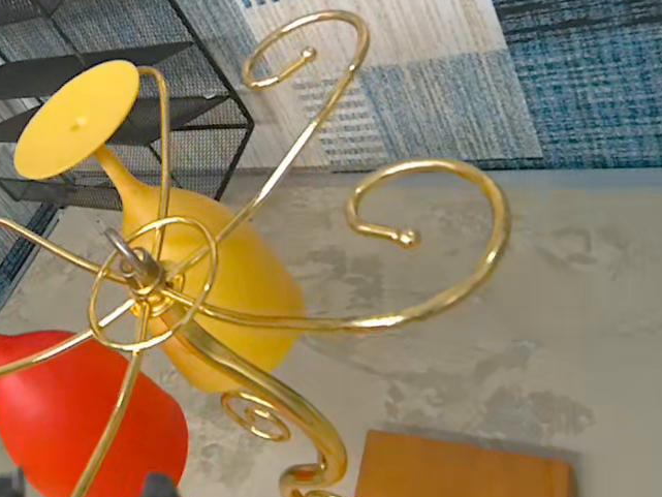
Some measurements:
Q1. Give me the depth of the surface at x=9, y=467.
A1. 675 millimetres.

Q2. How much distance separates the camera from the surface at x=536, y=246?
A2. 637 millimetres.

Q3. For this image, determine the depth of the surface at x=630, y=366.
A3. 558 millimetres.

